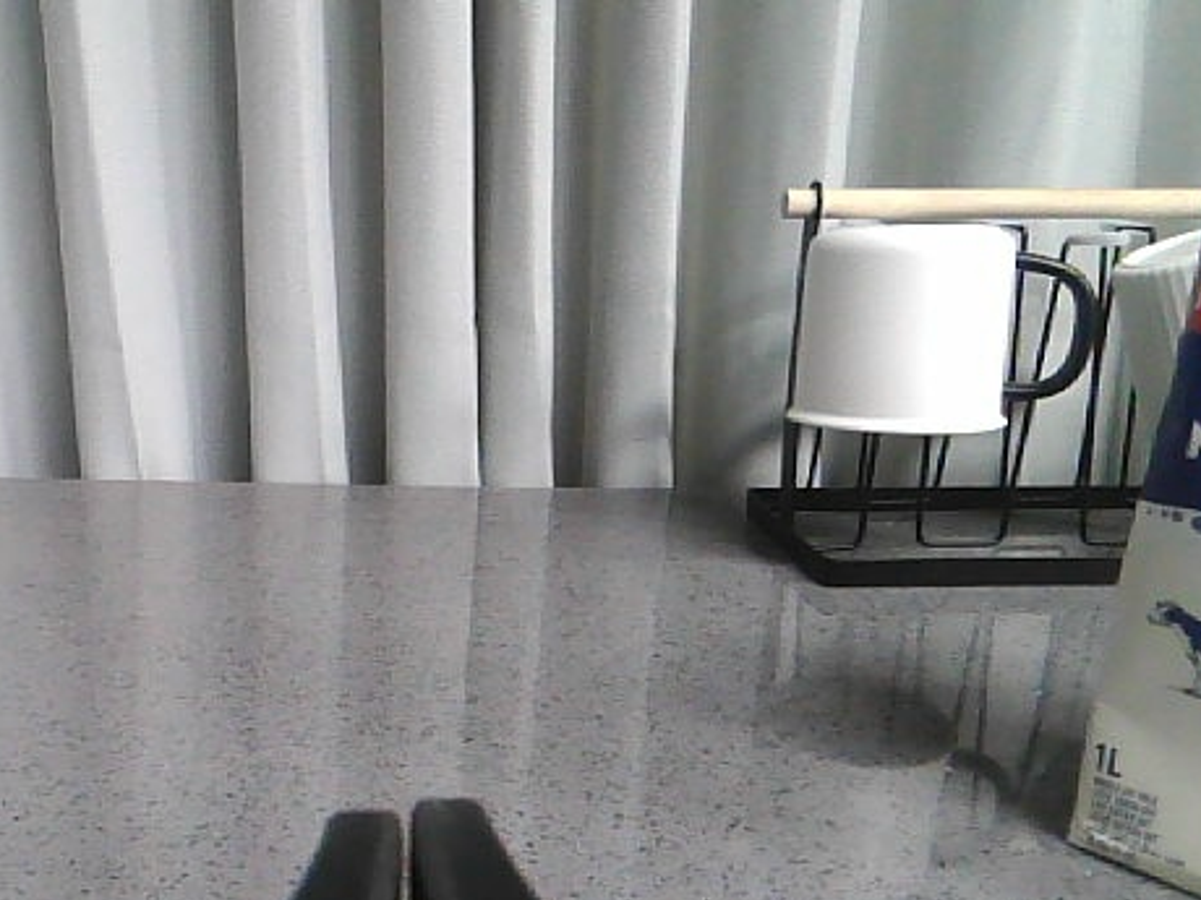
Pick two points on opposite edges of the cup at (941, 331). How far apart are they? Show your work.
Real size ≈ 8.9 cm
Opposite edges: (941, 225), (941, 434)
Size in the image = 434 - 225 = 209 px
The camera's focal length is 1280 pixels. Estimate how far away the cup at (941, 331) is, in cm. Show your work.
Depth = focal length * real size / size in the image = 1280 * 8.9 / 209 = 54.5 cm
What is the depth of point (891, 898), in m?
0.353
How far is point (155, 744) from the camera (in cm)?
44.2
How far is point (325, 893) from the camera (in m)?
0.096
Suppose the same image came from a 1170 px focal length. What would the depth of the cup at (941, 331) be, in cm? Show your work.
Depth = focal length * real size / size in the image = 1170 * 8.9 / 209 = 49.8 cm
